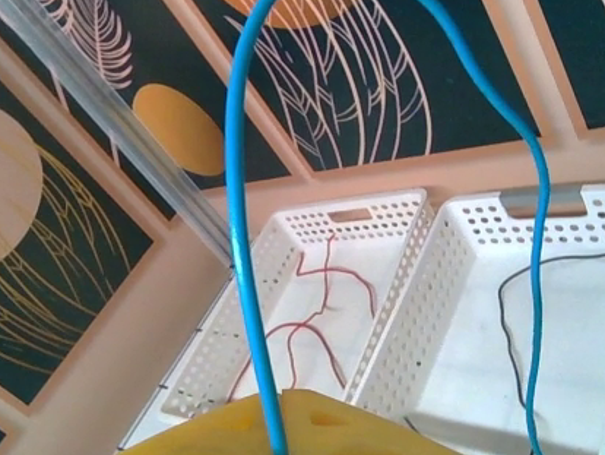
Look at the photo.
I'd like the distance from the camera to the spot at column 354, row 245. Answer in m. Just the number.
0.808
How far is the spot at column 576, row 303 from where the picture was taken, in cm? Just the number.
56.5
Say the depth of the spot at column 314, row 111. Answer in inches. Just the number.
27.9
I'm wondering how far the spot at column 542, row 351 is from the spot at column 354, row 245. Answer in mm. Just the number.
312
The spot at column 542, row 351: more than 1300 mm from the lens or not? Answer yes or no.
no
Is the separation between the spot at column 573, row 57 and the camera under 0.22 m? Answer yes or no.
no
